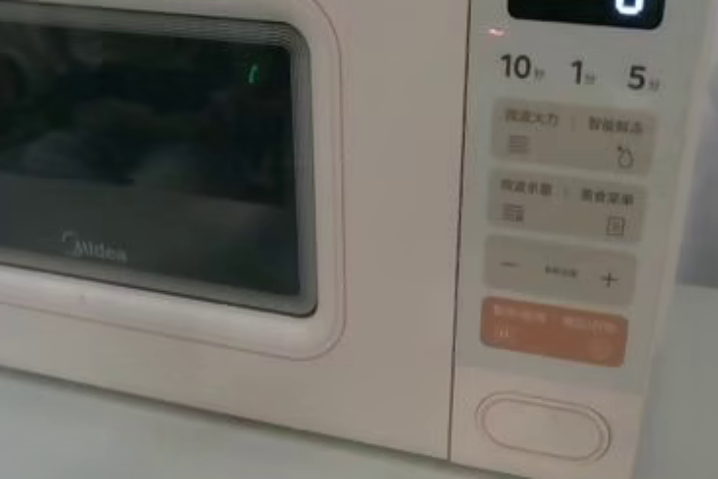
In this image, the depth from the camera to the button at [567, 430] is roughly thirty-three centimetres.
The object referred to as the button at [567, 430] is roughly six centimetres long.
